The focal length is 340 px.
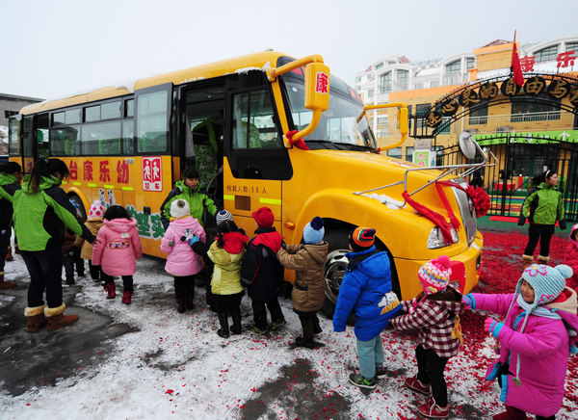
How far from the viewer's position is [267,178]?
444 cm

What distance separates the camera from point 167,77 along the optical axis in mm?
5422

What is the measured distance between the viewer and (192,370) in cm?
311

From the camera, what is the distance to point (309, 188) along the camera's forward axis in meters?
4.10

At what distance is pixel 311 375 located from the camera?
3.05m

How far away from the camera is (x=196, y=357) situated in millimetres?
3312

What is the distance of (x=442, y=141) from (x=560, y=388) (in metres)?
29.8

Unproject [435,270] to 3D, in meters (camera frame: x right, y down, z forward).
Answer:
(1.03, 0.42, 2.36)

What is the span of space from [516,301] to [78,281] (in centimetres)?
593

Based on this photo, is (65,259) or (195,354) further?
(65,259)

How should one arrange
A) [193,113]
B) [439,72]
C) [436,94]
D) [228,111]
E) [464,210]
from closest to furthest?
[464,210] < [228,111] < [193,113] < [436,94] < [439,72]

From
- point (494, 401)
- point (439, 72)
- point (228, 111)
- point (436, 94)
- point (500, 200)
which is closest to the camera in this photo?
point (494, 401)

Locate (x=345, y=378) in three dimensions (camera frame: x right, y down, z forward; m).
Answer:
(0.51, 1.51, 3.03)

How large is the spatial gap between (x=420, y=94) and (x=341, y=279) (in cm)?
3261

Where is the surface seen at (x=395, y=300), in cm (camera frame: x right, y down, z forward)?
(90, 76, 283)

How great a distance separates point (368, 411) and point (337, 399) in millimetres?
258

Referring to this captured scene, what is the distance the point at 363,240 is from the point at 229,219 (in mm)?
1706

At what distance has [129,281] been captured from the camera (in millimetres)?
4664

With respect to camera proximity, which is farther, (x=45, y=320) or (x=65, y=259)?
(x=65, y=259)

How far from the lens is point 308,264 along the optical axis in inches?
129

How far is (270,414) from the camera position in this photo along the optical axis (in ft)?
8.41

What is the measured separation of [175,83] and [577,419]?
5993mm

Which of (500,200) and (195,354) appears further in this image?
(500,200)
